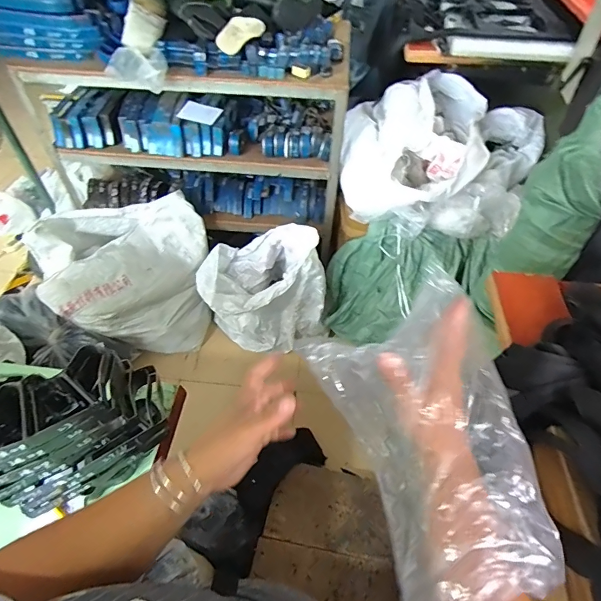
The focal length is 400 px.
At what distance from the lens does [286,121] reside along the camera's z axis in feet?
5.187

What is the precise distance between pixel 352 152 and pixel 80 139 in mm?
947

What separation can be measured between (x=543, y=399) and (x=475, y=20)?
1453 millimetres

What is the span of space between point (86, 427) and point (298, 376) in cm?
112.8

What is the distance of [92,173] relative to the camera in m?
1.793

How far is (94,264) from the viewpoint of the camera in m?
1.423

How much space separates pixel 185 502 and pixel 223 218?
4.712 feet

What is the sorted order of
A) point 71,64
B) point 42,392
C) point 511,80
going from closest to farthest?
point 42,392
point 71,64
point 511,80

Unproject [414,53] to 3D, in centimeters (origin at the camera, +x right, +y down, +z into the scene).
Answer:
(39.7, -86.2, 140.8)

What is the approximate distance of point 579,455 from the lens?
489mm

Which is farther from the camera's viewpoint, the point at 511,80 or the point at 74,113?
the point at 511,80

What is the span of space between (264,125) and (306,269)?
59.4cm

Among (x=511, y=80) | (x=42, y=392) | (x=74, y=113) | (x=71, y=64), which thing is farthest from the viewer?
(x=511, y=80)

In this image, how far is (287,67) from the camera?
4.076 ft

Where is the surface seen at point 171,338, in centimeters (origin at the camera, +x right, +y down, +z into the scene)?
(-53.2, 15.7, 166.4)

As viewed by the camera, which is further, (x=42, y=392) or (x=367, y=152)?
(x=367, y=152)

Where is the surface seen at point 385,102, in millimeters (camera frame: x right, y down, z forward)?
(316, -738, 1505)

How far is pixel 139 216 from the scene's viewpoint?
1.527m

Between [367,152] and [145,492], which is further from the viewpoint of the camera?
[367,152]

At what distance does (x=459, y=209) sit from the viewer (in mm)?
1329

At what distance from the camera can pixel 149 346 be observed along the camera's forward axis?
1635 mm

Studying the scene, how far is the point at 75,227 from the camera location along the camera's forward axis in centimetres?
145.0

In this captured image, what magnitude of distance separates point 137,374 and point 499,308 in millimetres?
697
